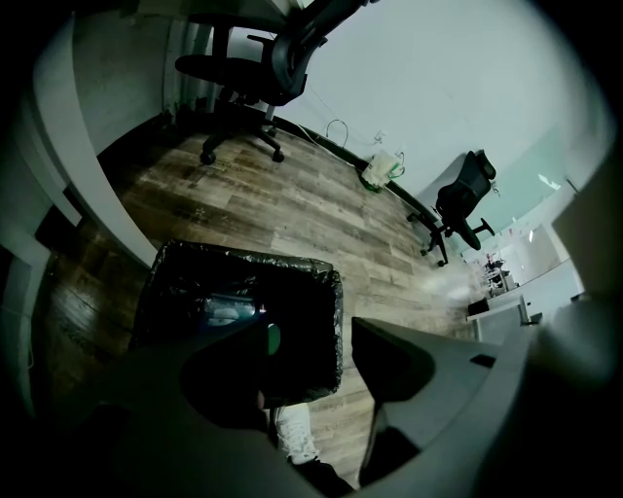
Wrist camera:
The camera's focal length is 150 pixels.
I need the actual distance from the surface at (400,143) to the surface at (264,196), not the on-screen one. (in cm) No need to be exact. The distance is about 128 centimetres.
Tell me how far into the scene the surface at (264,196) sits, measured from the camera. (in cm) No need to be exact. About 63 centimetres from the camera.
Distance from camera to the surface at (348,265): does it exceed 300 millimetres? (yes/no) yes
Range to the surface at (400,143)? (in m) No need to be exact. Estimated at 1.03 metres.
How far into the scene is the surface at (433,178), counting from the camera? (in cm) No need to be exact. The depth is 124 centimetres.
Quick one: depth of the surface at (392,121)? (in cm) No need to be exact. Close to 88 centimetres.
